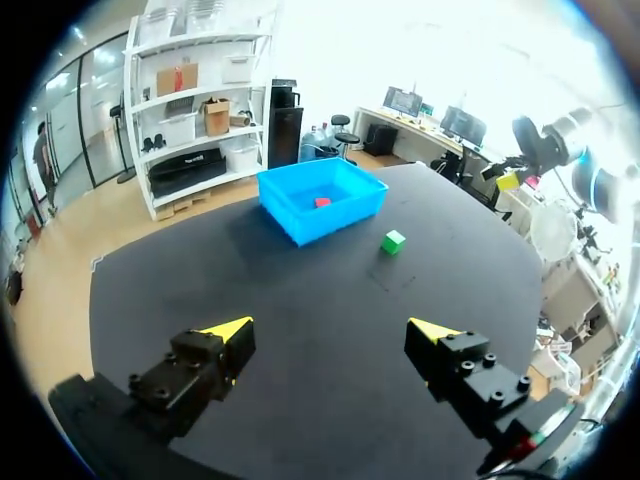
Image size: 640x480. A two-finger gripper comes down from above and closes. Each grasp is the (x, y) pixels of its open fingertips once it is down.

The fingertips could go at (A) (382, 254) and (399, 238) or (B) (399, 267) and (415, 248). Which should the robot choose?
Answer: A

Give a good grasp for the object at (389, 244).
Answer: [[376, 237], [400, 258]]

